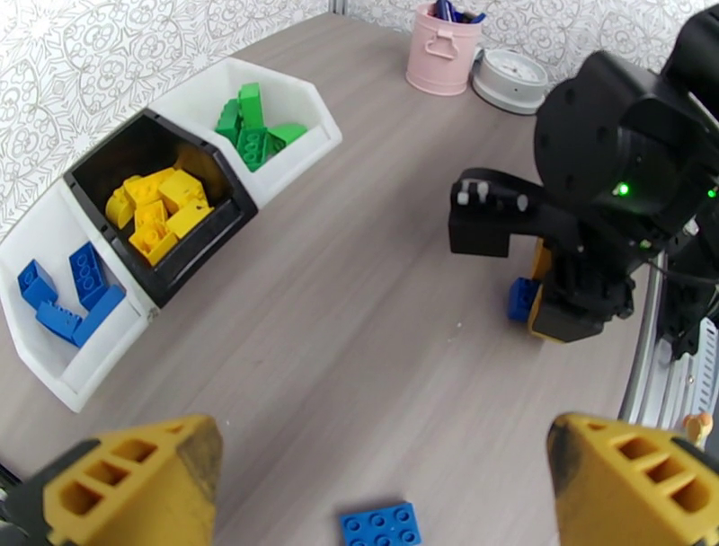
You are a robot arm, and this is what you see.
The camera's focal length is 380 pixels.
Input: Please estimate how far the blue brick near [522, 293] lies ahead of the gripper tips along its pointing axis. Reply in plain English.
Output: The blue brick near [522, 293] is 19.0 centimetres ahead.
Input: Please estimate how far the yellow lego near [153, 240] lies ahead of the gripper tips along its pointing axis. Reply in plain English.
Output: The yellow lego near [153, 240] is 19.7 centimetres ahead.
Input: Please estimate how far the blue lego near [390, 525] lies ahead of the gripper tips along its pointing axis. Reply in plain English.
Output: The blue lego near [390, 525] is 3.6 centimetres ahead.
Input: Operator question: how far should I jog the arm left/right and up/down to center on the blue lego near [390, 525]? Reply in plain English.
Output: 0.7 centimetres to the right and 15.4 centimetres down, roughly.
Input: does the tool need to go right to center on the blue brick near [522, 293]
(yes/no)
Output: yes
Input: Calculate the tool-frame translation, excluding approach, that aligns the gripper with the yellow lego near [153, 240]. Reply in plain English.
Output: In the gripper frame, pointing the fingers straight at the yellow lego near [153, 240] calls for a shift of 19.2 centimetres to the left and 2.7 centimetres down.
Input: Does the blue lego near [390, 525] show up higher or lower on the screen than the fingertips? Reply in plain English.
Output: The blue lego near [390, 525] is lower in the photo.
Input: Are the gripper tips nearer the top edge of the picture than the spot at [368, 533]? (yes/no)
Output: Yes.
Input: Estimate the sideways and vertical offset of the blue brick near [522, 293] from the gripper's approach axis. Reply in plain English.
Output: In the gripper's frame, pointing the fingers straight at the blue brick near [522, 293] calls for a shift of 11.9 centimetres to the right and 7.4 centimetres down.
